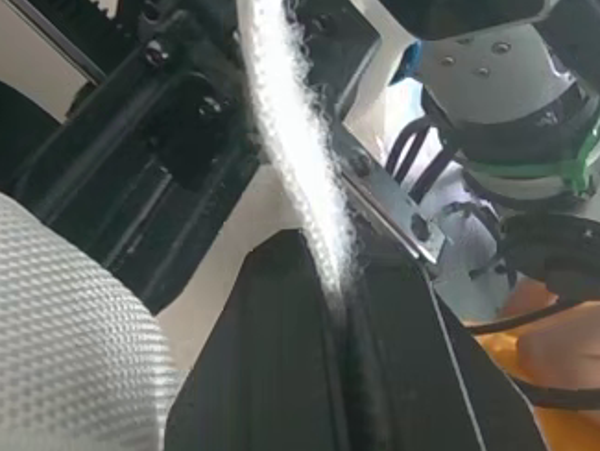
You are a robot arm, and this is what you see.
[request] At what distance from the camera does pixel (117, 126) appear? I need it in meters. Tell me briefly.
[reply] The depth is 0.119 m.
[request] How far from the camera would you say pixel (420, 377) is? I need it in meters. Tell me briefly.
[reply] Its depth is about 0.063 m.
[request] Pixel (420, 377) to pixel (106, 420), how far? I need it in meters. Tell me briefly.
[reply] ~0.038 m
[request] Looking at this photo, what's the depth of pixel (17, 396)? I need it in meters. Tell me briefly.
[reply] Pixel (17, 396) sits about 0.076 m away.
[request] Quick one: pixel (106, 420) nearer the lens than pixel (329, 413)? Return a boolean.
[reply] False
